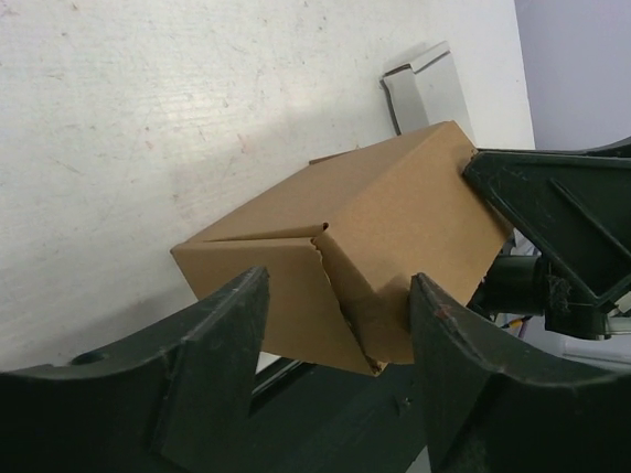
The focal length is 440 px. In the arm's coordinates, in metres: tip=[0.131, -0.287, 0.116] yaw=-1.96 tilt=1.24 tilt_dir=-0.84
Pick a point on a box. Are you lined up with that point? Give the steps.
Box: pixel (378, 214)
Going straight down, the gripper lands at: (336, 279)
Error right in the picture ≈ 0.014 m
Error up in the picture ≈ 0.024 m
Picture right, in the arm's axes = (cos(yaw), sin(yaw)) = (cos(-1.96), sin(-1.96)) = (-0.379, -0.925)
Picture up, in the arm's axes = (-sin(yaw), cos(yaw)) = (0.925, -0.379)
Move = error right × picture right + error up × picture up = 0.014 × (-0.379, -0.925) + 0.024 × (0.925, -0.379) = (0.017, -0.022) m
New position = tip + move = (0.131, -0.287) + (0.017, -0.022) = (0.148, -0.309) m
Distance to move = √(0.017² + (-0.022)²) = 0.028 m
Lined up (within 0.02 m)? 0.028 ≥ 0.02, so no
